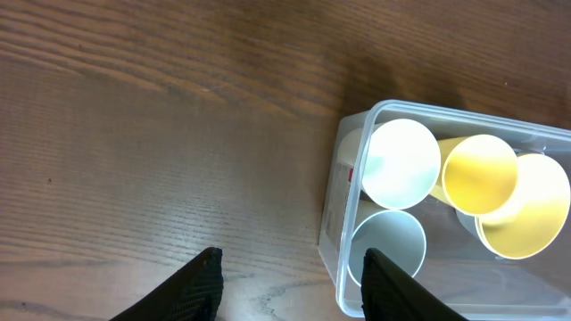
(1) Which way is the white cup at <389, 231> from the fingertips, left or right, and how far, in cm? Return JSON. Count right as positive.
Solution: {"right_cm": 10.4}
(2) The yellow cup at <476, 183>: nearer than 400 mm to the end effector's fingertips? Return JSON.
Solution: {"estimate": true}
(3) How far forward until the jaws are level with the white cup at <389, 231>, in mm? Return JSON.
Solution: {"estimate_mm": 165}
